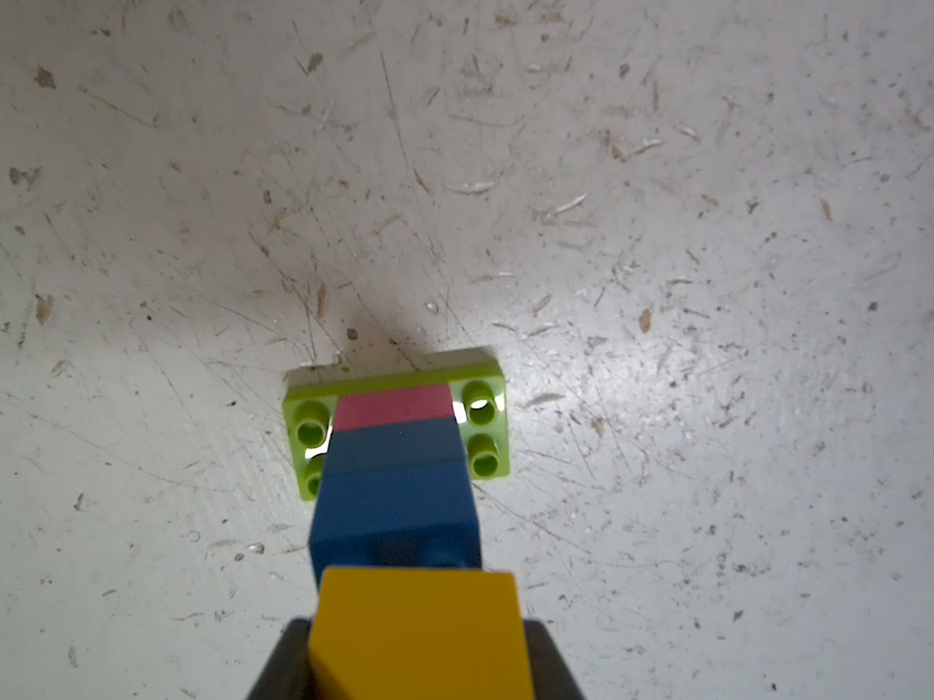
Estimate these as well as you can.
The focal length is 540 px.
Give the two-axis move, ignoring depth, that centers the gripper on the pink brick.
-> left: 6 mm and up: 11 mm
How far does the hand have to reach forward to get level with the pink brick?
[A] 101 mm
[B] 178 mm
[C] 57 mm
-> [C] 57 mm
Sideways, where's the lime plate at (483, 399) compared to the fingertips?
-> right: 19 mm
How far must the jaws travel forward to reach the level of the lime plate?
[A] 113 mm
[B] 67 mm
[C] 40 mm
[D] 24 mm
-> [B] 67 mm
